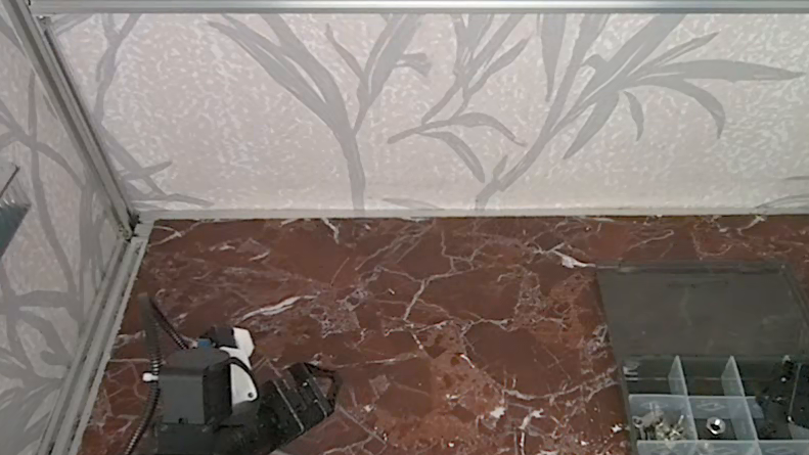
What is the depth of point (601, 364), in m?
1.053
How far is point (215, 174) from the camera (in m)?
1.219
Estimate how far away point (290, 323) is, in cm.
110.4
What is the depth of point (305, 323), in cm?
110.3
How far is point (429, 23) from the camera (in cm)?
101.9
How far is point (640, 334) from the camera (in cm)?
108.7
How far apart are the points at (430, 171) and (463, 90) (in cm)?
16.3
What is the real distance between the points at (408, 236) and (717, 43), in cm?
53.5
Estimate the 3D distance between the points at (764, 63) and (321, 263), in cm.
71.4
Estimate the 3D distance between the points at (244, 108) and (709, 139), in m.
0.713
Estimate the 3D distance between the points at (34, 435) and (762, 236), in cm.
112.1
